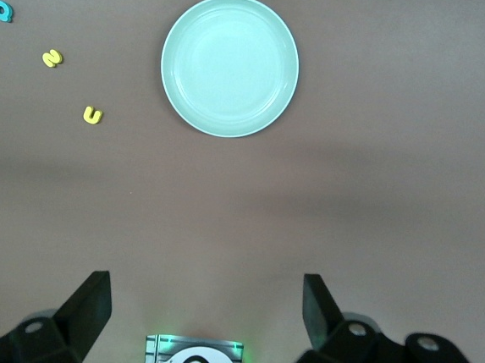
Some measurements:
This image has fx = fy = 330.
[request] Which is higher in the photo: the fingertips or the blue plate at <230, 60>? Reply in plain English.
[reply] The blue plate at <230, 60> is higher in the photo.
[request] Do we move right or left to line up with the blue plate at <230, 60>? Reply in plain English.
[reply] I'm going with right.
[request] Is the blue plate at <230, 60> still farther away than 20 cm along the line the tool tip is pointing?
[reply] Yes.
